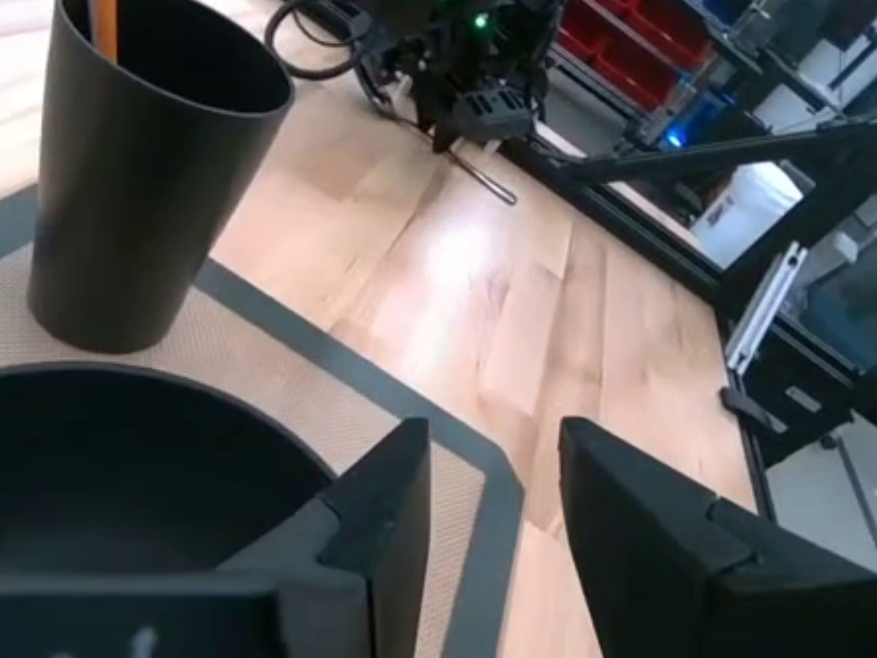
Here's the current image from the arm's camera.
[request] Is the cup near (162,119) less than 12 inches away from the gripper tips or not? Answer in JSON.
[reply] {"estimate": true}
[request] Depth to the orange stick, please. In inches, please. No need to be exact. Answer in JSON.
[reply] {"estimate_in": 8}
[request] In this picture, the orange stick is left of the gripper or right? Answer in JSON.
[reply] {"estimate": "left"}
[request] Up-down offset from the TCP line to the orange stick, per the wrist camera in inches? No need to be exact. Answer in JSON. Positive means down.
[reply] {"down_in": -3}
